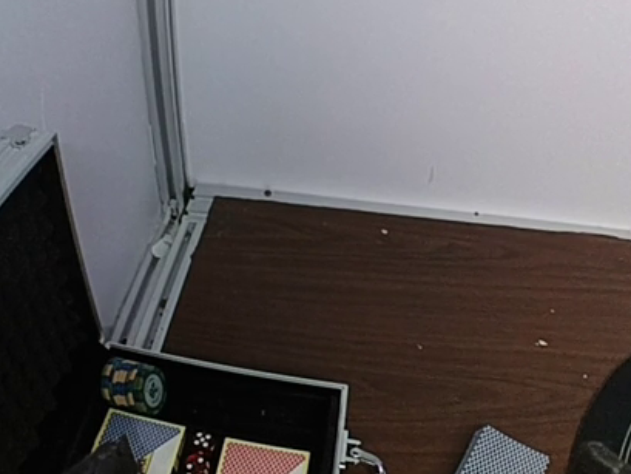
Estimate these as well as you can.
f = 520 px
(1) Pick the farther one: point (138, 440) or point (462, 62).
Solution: point (462, 62)
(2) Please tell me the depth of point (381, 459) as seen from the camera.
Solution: Around 385 mm.
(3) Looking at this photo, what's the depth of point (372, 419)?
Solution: 412 mm, roughly.
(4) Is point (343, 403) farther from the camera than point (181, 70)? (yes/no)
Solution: No
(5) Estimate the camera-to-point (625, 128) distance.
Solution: I'd say 522 mm.
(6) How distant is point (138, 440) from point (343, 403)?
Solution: The distance is about 160 mm.
